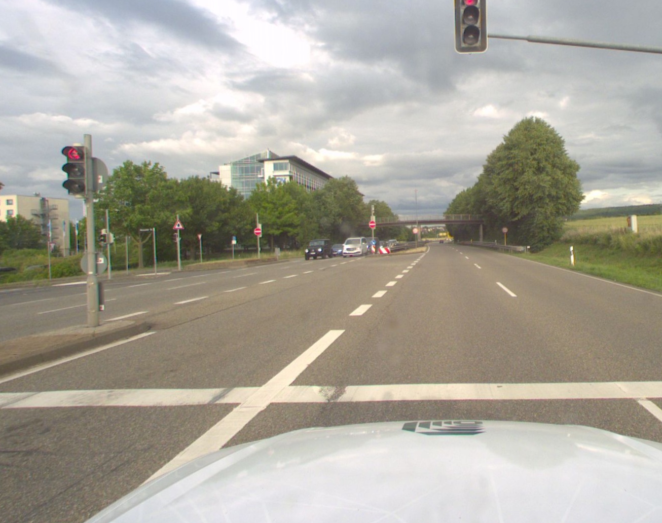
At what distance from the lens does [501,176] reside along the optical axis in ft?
147

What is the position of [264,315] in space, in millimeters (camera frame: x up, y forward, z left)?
(-1078, 10600, 1223)

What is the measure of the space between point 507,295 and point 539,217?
3422 centimetres

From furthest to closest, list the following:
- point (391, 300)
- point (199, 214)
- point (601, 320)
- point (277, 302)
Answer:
point (199, 214)
point (277, 302)
point (391, 300)
point (601, 320)

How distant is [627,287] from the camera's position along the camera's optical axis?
12749mm

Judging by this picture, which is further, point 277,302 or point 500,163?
point 500,163

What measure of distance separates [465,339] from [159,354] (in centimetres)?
428

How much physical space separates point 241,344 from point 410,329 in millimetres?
2641

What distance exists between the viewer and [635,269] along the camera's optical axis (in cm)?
1994

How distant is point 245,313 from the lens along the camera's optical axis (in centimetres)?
1118

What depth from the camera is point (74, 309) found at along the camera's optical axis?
1539cm

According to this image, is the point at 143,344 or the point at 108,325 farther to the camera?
the point at 108,325

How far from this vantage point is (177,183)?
63170 mm

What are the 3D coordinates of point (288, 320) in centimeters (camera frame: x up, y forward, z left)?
(-110, 994, 71)

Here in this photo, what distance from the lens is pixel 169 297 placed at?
17132 millimetres

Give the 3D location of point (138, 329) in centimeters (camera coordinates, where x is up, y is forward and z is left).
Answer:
(-112, 943, 314)

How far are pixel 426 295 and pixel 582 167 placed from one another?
40.4 m

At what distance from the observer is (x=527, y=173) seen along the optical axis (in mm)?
42531

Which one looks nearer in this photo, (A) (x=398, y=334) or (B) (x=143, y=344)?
(A) (x=398, y=334)

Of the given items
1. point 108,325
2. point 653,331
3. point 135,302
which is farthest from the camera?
point 135,302

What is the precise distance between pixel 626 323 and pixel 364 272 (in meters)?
15.9

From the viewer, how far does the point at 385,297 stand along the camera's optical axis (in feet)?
42.0

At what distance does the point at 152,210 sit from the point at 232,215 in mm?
9773
